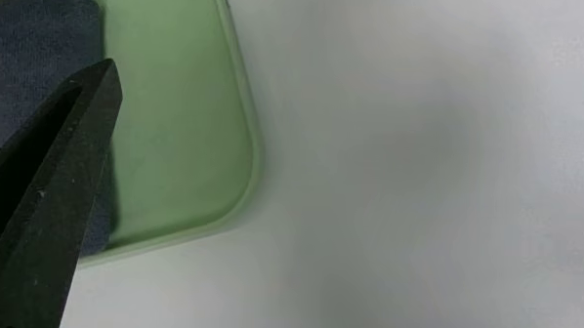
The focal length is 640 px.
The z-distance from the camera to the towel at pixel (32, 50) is 29 centimetres.
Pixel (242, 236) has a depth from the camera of 30 centimetres.
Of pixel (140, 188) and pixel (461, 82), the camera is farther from pixel (140, 188).
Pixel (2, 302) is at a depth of 7 centimetres.
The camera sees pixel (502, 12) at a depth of 25 centimetres.
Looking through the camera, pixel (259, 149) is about 29 centimetres away.
